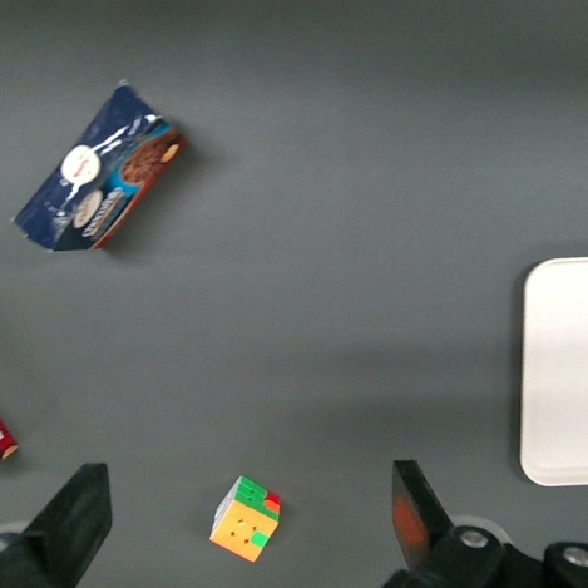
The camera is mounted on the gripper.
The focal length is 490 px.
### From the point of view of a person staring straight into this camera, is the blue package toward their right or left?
right

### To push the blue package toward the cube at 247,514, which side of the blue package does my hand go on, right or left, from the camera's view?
left

